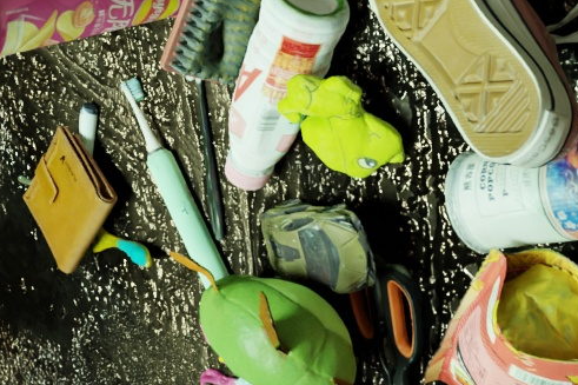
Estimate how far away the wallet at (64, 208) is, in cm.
114.0
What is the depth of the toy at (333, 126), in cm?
82.8
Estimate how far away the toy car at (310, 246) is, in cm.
87.9
